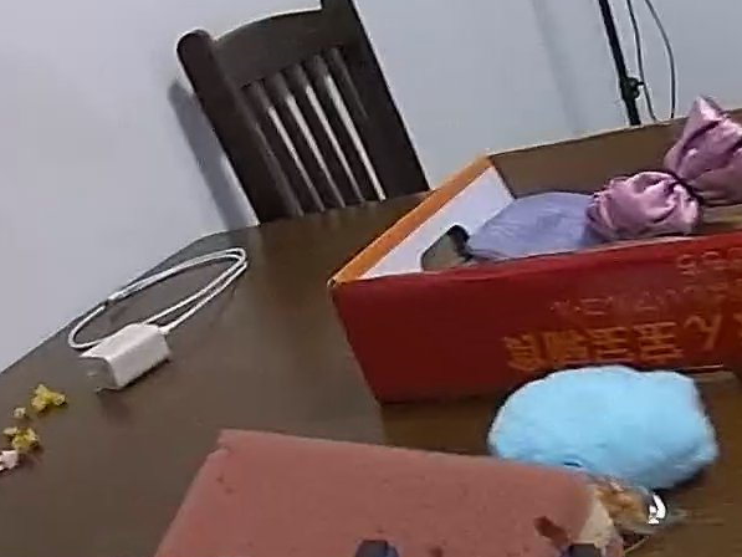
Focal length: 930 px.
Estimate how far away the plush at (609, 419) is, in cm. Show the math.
Actual size ≈ 8.2 cm
Edges: (508, 398), (716, 441)
Apparent size = sqrt((716 - 508)^2 + (441 - 398)^2) = 212 px
Distance = focal length * actual size / apparent size = 930 * 8.2 / 212 = 36.0 cm
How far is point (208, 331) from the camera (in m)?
0.701
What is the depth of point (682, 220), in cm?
52.6
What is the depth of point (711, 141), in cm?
52.0
